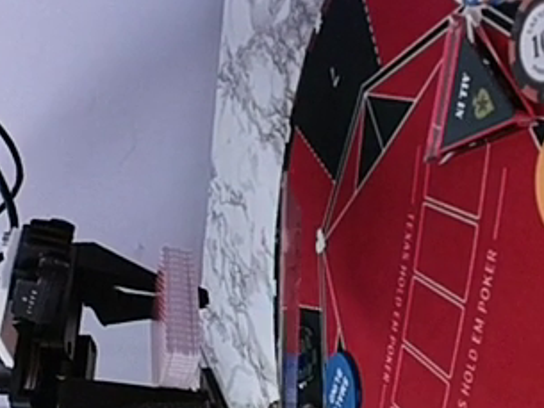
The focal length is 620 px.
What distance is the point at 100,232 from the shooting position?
81.3 cm

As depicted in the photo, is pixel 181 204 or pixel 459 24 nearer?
pixel 459 24

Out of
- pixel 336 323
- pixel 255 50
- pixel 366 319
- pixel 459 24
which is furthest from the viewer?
pixel 255 50

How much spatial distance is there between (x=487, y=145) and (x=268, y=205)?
1.021 ft

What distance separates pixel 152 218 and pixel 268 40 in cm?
35.9

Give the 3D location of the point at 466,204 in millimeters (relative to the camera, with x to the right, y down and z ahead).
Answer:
(84, 1, 258)

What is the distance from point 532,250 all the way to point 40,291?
20.7cm

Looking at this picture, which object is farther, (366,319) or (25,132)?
(25,132)

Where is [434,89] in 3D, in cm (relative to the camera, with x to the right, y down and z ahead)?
(7.7, -5.3, 28.2)

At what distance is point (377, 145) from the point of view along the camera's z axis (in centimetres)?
33.9

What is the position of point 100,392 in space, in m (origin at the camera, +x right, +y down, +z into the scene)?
(-0.087, 0.098, 0.299)

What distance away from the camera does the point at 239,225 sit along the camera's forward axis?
632 mm

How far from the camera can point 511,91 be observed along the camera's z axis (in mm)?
222

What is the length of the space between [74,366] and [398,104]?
9.41 inches

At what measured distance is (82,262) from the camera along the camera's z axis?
343 mm

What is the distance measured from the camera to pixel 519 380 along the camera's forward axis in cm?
21.9

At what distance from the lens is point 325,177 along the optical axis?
409 millimetres

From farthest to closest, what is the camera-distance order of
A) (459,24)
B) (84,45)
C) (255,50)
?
(84,45)
(255,50)
(459,24)

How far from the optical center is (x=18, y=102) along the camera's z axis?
2.400ft

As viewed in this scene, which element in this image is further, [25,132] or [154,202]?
[154,202]

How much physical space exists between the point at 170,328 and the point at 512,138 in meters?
0.176

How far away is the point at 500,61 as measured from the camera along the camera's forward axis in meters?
0.232

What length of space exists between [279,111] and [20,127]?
1.309 ft
